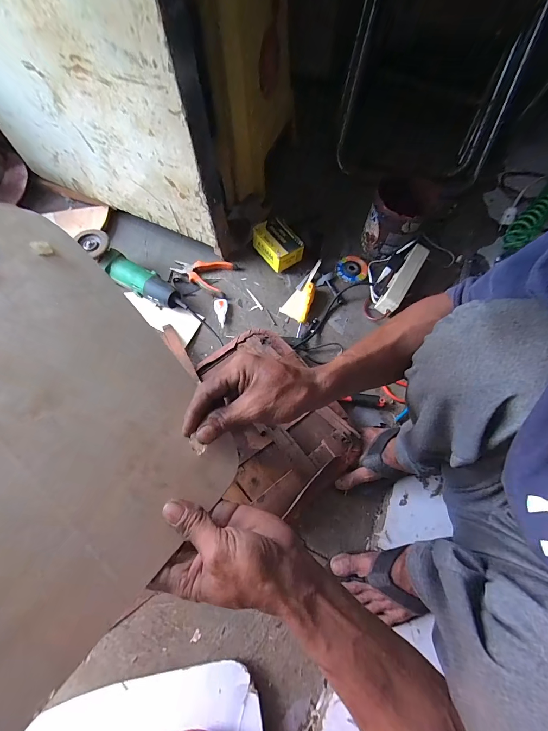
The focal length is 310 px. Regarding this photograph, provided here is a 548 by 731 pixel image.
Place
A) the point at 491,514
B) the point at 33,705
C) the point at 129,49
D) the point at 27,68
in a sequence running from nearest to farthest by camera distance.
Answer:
the point at 33,705 < the point at 491,514 < the point at 129,49 < the point at 27,68

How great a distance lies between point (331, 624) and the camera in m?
0.242

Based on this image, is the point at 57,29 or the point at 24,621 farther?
the point at 57,29

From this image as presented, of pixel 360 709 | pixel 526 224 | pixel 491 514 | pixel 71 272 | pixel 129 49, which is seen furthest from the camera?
pixel 526 224

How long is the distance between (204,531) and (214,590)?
0.041 m

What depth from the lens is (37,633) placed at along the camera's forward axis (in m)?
0.191

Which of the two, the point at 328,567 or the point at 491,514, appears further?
the point at 328,567

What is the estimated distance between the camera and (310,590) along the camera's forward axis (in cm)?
24.6

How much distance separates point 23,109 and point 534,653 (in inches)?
41.95

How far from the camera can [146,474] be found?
271 mm

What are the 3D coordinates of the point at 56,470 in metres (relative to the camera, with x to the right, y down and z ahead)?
(-0.165, 0.080, 0.236)

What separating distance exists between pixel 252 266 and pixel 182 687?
827mm

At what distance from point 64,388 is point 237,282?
0.571 meters

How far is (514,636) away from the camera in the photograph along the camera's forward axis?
19.1 centimetres

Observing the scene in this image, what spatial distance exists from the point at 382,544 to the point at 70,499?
0.526 metres

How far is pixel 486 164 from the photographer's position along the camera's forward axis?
3.104ft

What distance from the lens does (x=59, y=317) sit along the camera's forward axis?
0.971 ft

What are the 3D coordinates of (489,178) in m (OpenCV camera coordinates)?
(0.688, -0.596, 0.996)

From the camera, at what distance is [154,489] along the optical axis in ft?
0.883

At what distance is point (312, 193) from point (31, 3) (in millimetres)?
670

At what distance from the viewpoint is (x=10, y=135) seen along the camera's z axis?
0.751m

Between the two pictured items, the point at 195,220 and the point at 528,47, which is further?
the point at 528,47

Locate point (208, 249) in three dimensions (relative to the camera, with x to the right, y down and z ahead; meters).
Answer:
(-0.165, -0.293, 0.788)
